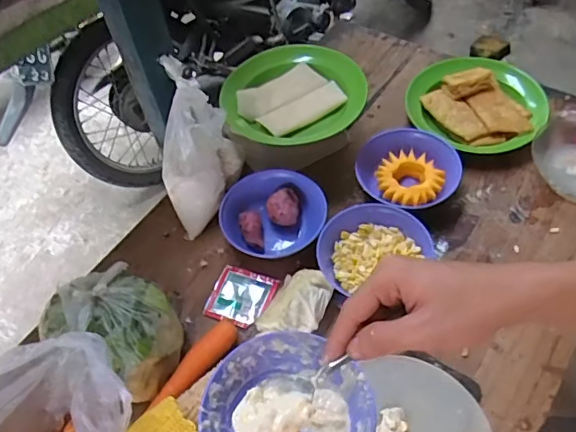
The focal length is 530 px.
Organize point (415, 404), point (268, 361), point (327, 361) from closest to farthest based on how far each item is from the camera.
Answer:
point (327, 361) → point (268, 361) → point (415, 404)

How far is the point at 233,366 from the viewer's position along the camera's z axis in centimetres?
48.5

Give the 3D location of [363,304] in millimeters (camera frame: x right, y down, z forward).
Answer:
(51, 60, 358)

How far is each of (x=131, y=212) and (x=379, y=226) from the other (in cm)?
158.9

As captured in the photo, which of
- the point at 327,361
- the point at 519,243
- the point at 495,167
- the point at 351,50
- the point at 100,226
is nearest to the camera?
the point at 327,361

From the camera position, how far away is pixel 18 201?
234.2 cm

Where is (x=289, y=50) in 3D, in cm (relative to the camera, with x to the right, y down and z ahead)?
(0.2, -28.2, 90.0)

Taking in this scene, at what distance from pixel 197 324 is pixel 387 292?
1.395ft

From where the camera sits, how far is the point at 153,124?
32.37 inches

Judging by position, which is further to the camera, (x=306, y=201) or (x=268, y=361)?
(x=306, y=201)

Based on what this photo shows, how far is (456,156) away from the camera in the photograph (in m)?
0.815

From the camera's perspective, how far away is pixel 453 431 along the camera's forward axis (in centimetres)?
59.3

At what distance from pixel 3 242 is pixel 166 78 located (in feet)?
5.836

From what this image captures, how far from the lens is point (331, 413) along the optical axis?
1.569 ft

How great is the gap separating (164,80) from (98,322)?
0.343 m

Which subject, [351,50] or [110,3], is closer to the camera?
[110,3]

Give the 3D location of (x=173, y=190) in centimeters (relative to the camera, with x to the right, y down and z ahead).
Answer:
(-17.1, -3.7, 78.4)

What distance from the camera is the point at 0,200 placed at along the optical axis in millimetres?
2388

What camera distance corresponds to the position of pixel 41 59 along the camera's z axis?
167.6cm

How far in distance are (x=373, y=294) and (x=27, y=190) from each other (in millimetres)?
2381

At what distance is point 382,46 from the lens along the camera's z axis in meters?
1.091

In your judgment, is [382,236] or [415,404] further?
[382,236]

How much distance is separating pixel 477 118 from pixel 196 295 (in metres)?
0.541
